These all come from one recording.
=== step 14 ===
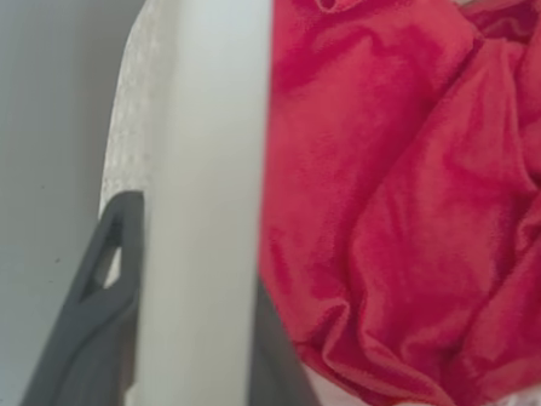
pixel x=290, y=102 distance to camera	207 mm
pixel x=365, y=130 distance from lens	218 mm
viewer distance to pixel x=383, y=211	216 mm
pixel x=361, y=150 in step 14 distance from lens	219 mm
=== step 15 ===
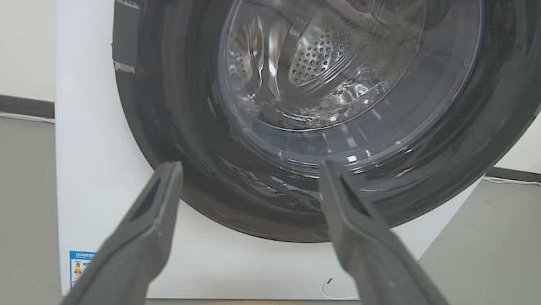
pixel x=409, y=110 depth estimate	502 mm
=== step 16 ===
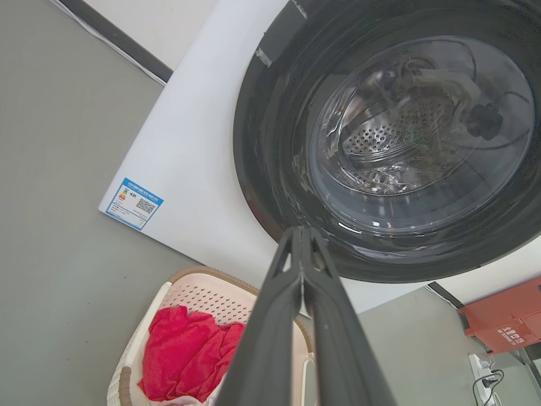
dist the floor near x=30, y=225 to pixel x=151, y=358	304 mm
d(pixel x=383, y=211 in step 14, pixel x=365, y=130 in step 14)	29 mm
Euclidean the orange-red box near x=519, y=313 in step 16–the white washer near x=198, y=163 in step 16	2014 mm
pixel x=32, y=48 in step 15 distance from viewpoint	1039 mm
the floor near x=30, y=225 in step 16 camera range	501 mm
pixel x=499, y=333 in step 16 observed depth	1536 mm
